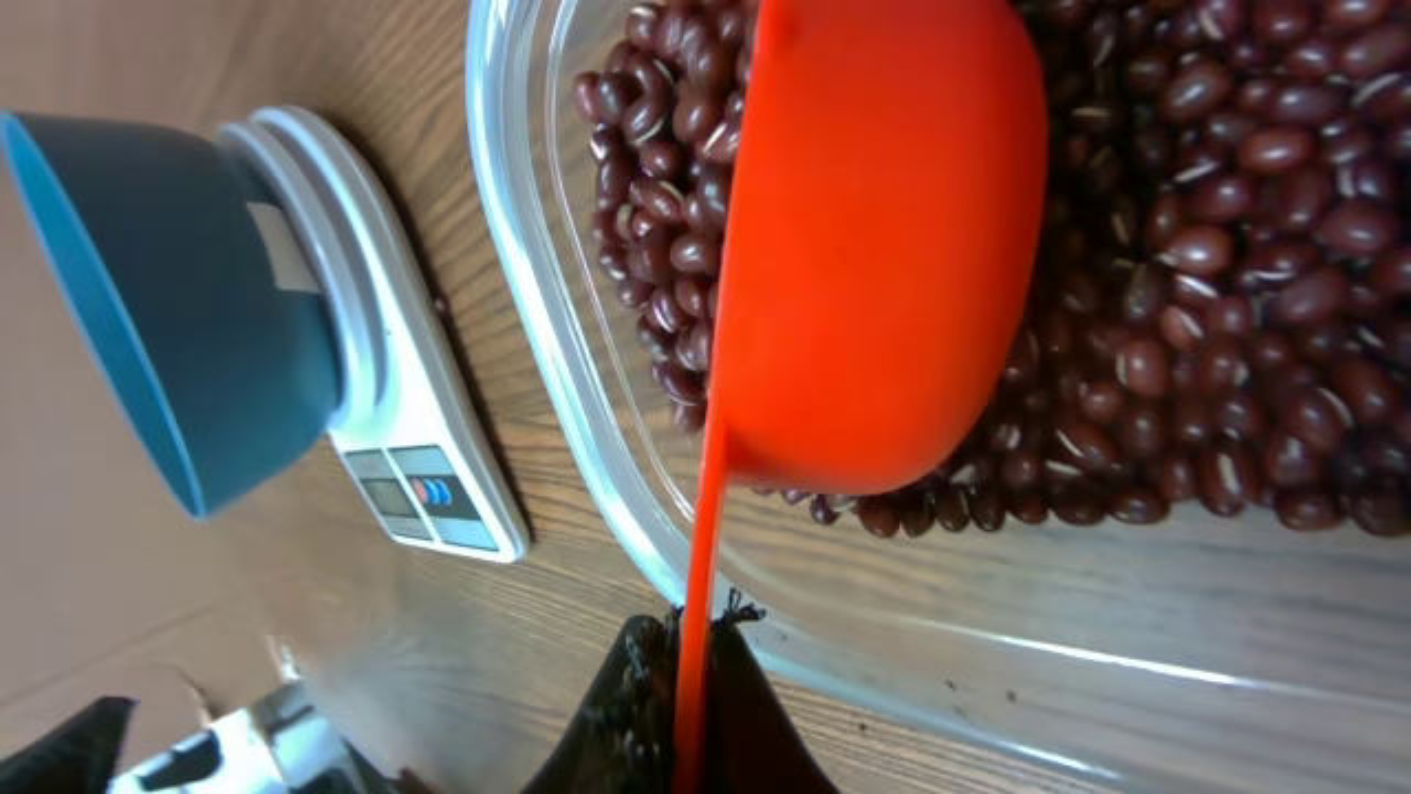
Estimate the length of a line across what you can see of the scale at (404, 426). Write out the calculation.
Physical size: about 21.1 cm
Edge pixels: (273, 109), (457, 553)
Size in pixels = sqrt((457 - 273)^2 + (553 - 109)^2) = 481 px
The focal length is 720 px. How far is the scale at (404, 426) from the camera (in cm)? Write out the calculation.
Distance from the camera = focal length * physical size / size in pixels = 720 * 21.1 / 481 = 31.6 cm
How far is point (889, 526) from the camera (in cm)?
11.5
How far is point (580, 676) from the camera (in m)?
0.340
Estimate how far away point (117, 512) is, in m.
0.887
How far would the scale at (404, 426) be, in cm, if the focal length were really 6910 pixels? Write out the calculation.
Distance from the camera = focal length * physical size / size in pixels = 6910 * 21.1 / 481 = 303.1 cm
